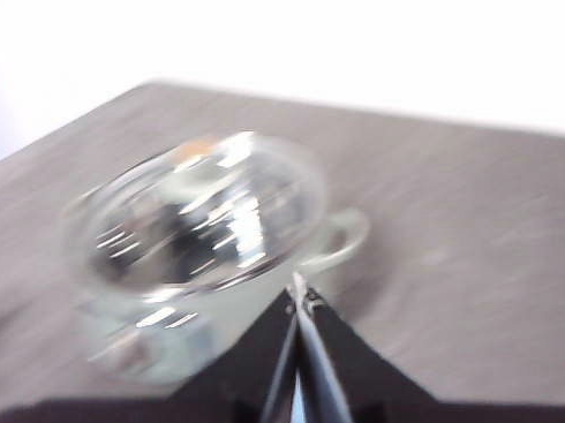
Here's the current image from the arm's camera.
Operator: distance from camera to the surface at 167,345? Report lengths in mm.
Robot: 420
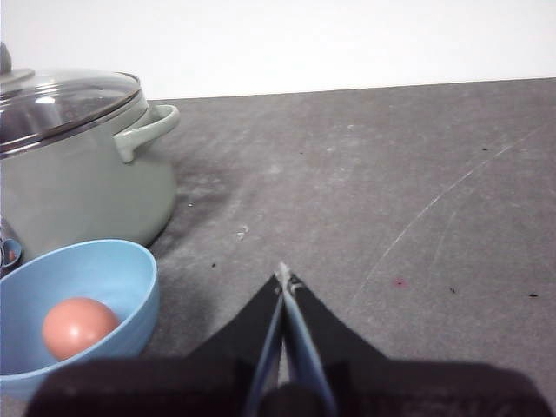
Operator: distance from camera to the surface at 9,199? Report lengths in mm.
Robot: 267
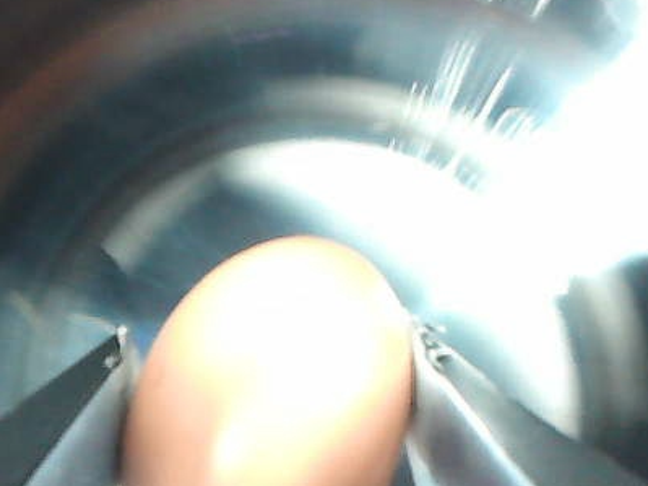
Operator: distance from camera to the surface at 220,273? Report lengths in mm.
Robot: 126
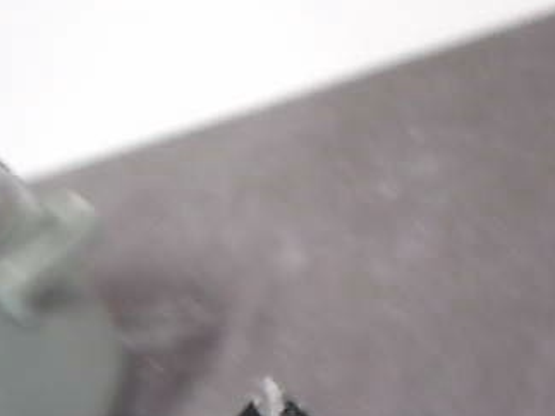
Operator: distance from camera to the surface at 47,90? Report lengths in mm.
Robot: 861
